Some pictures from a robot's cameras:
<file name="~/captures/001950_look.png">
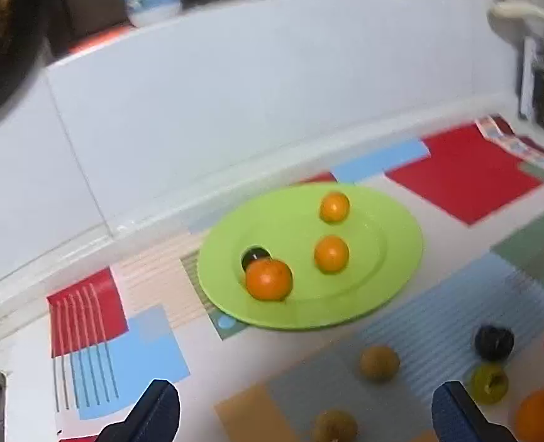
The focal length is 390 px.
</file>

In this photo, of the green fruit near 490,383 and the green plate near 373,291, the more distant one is the green plate.
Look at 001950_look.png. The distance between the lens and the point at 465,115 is 55.0 cm.
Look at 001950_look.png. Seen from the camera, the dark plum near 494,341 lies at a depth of 22.8 cm.
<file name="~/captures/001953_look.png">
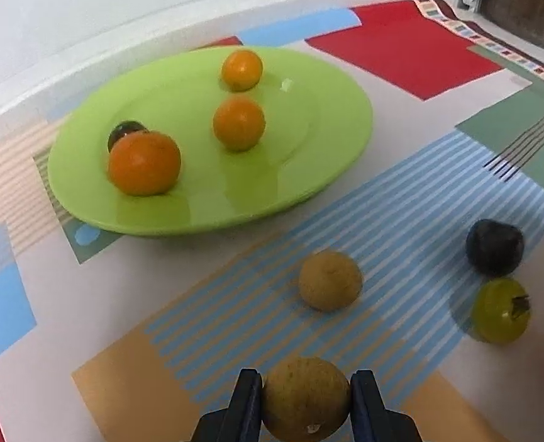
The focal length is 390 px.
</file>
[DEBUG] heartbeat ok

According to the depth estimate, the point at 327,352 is 15.2 cm from the camera.
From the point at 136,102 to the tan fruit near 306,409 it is 26.5 cm.
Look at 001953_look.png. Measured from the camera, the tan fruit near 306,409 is 9.4 cm away.
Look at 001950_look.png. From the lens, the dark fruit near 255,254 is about 35.5 cm away.
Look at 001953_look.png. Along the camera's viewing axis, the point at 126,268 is 18.7 cm out.
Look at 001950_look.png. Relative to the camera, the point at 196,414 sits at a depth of 25.4 cm.
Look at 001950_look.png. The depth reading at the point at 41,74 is 30.9 cm.
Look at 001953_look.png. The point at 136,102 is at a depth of 28.2 cm.
